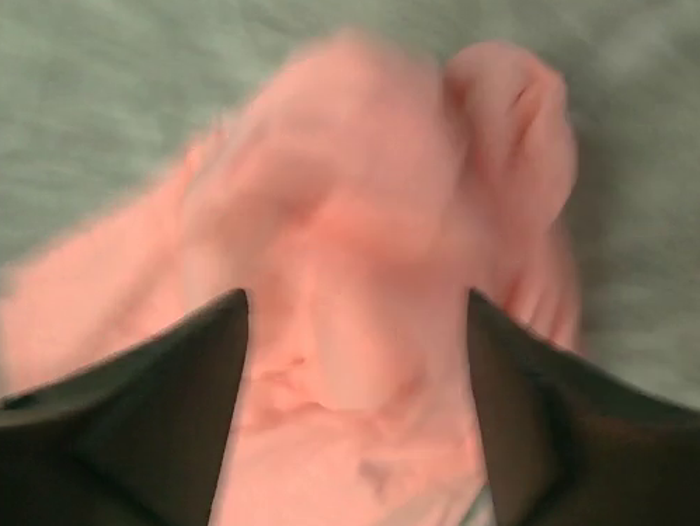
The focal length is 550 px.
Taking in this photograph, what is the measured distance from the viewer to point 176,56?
395mm

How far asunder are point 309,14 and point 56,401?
1.054 feet

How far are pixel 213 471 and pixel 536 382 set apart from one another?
0.074 metres

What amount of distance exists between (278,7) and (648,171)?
248 mm

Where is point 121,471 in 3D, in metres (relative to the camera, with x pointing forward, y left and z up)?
(0.079, 0.032, -0.029)

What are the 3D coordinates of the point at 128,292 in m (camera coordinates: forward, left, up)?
(0.440, 0.173, -0.023)

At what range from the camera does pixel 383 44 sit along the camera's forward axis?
328 mm

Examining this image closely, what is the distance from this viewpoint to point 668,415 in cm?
6.8

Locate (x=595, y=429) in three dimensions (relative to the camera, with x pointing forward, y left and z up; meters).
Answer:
(0.061, -0.028, -0.019)

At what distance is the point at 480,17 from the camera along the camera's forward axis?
30.1 cm

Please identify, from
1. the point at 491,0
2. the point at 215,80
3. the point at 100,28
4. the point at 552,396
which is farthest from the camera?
the point at 100,28

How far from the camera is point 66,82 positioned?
443 millimetres

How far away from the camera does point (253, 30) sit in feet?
1.197

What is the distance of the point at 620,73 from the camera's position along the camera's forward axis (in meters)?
0.275

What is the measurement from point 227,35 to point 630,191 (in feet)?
0.905

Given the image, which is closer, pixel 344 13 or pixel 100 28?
pixel 344 13

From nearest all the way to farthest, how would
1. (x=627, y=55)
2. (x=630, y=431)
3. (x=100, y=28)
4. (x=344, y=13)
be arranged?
(x=630, y=431)
(x=627, y=55)
(x=344, y=13)
(x=100, y=28)

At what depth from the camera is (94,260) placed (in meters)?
0.452

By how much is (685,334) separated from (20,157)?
0.513 meters

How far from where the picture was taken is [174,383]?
0.322 feet

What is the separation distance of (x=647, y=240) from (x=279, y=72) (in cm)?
24.5

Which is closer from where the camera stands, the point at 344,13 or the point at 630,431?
the point at 630,431

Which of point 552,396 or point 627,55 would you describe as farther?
point 627,55
